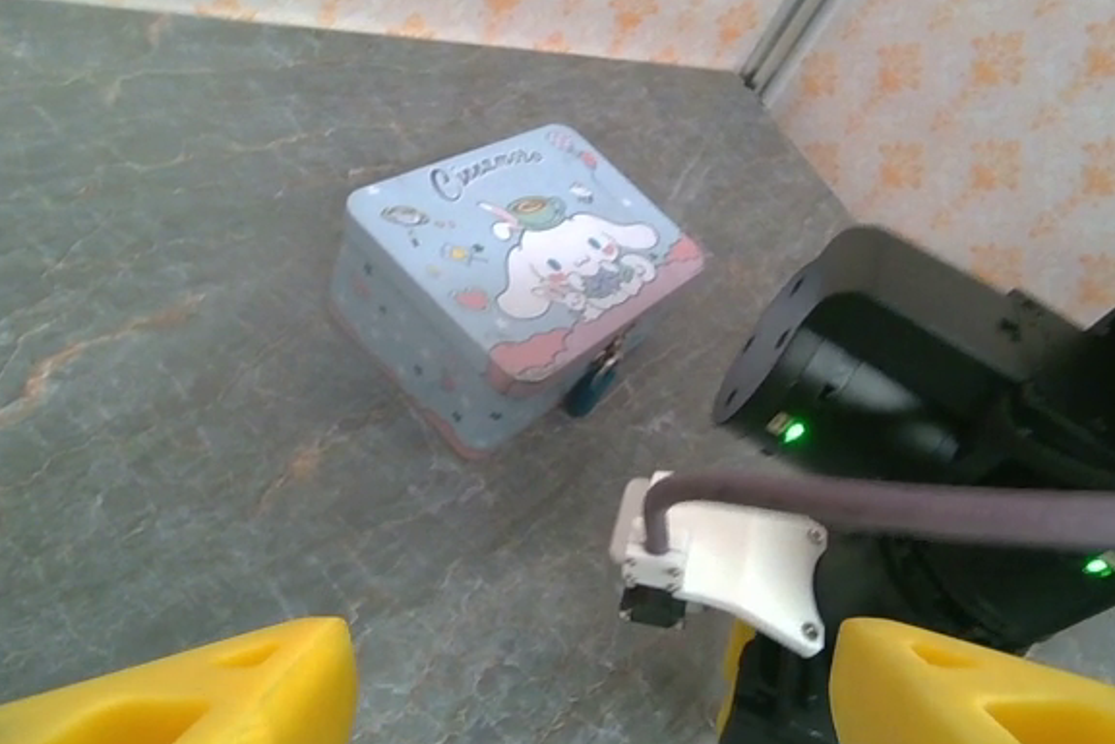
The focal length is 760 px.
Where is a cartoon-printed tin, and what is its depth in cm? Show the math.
Location: (508, 268)
Edges: (416, 169), (606, 381)
Span in the image = √((606 − 416)² + (381 − 169)²) = 285 px
Physical span ≈ 14.8 cm
Distance = focal length × physical span ÷ span in the image = 760 × 14.8 ÷ 285 = 39.5 cm
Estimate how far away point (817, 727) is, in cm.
24.7
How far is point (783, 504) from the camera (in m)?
0.154
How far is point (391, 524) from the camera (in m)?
0.349
